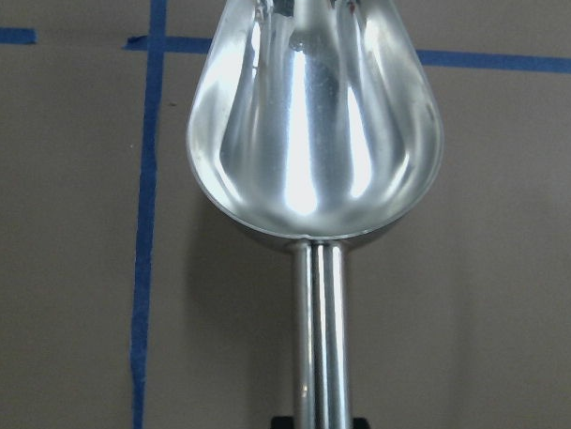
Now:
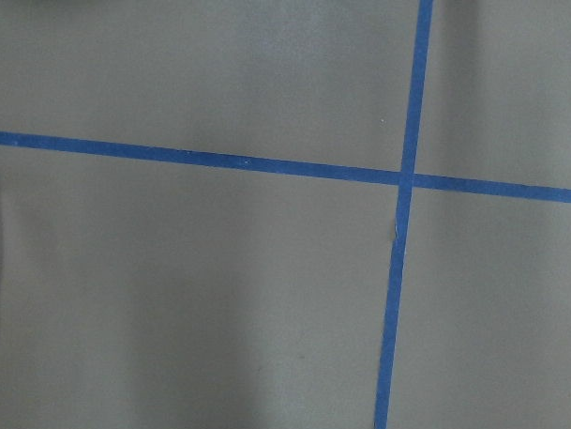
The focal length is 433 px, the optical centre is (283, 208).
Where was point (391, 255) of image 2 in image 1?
out of view
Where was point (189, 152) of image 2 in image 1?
[534, 58]
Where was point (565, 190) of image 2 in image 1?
out of view
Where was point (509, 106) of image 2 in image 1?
out of view
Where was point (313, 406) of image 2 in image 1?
out of view
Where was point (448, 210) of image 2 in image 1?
out of view
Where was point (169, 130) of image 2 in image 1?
[509, 36]
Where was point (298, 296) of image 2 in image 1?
out of view
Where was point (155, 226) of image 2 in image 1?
[504, 144]
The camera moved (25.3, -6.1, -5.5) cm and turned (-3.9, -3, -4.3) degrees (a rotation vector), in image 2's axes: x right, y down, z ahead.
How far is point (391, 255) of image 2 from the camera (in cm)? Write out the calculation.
Match in image 1: out of view, so can't triangulate
Depth ~ 32.0 cm
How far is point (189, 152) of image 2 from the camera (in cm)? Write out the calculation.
Match in image 1: (534, 58)
Lens distortion: small
Corrected for the turn = (534, 58) rotated by (3.9, 3, 4.3) degrees = (585, 40)
Parallax in x = 585 - 189 = 396 px
Pixels from centre = 585 - 283 = 302 px
Depth = (focal length * move right - pixels from centre * move ahead) / parallax = (433 * 25.3 - 302 * (-5.5)) / 396 = (10954.9 - (-1661)) / 396 = 12615.9 / 396 = 31.9 cm
